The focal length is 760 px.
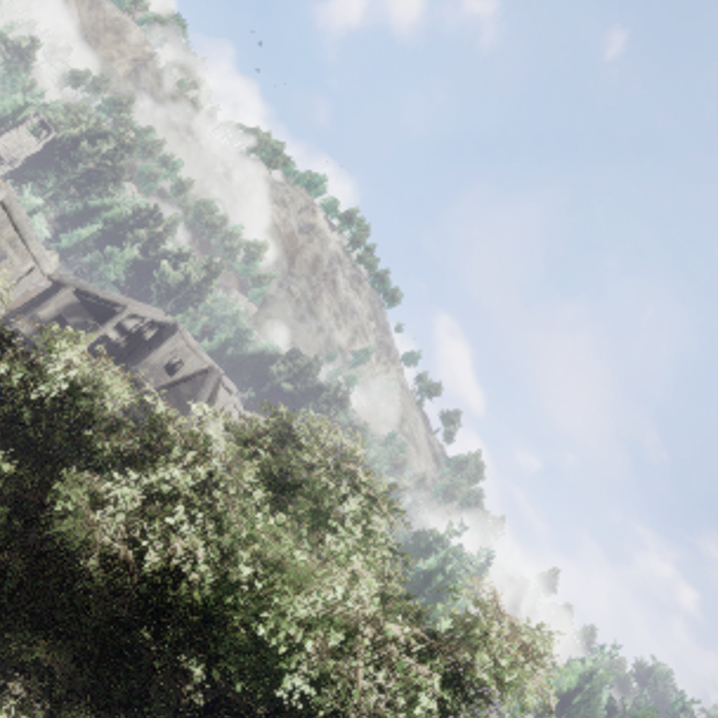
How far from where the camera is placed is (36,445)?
11.2 m

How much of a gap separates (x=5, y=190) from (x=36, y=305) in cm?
2439

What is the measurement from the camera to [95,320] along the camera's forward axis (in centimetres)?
4320

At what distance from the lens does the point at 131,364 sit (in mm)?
38803

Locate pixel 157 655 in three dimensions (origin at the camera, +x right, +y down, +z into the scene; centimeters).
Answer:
(-213, 301, 906)

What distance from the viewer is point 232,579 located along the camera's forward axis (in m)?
9.68

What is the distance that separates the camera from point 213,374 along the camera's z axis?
1158 inches

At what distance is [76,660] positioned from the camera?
9.27 m

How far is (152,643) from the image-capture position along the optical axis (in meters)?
9.16

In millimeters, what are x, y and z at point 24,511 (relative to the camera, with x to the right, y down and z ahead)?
(-4220, 1757, 10476)

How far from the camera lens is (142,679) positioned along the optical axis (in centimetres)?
976

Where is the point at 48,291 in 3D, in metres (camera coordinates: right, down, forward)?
(-17.20, -4.30, 43.23)

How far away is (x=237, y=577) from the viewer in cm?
934
